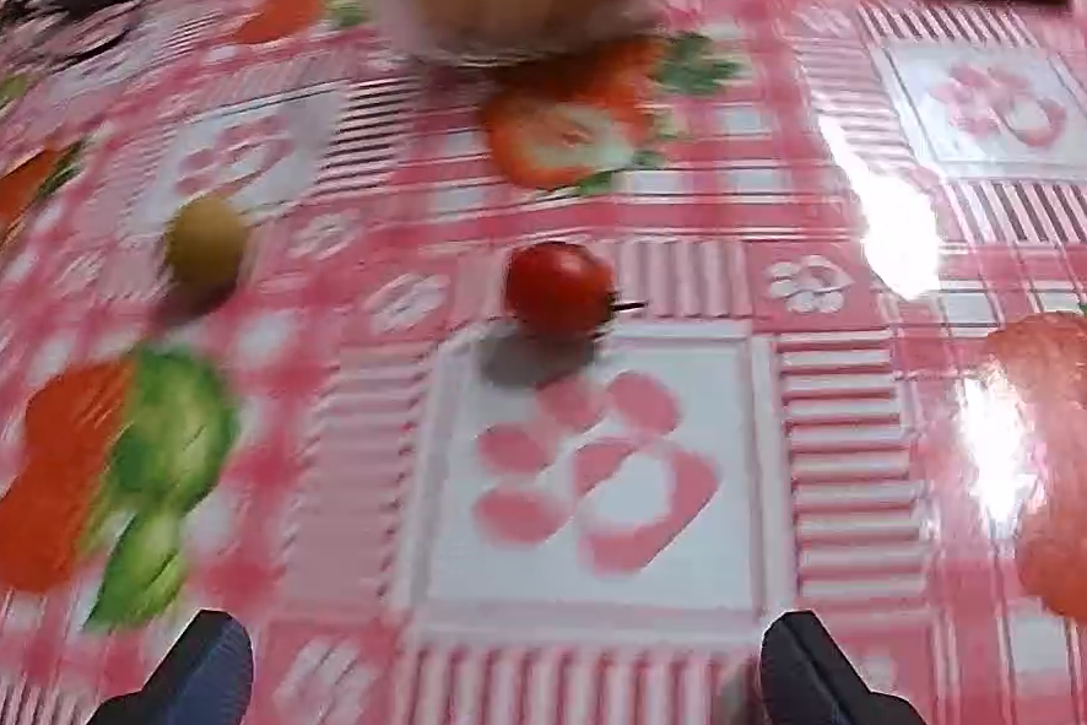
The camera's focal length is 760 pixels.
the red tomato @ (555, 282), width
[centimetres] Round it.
2 centimetres.
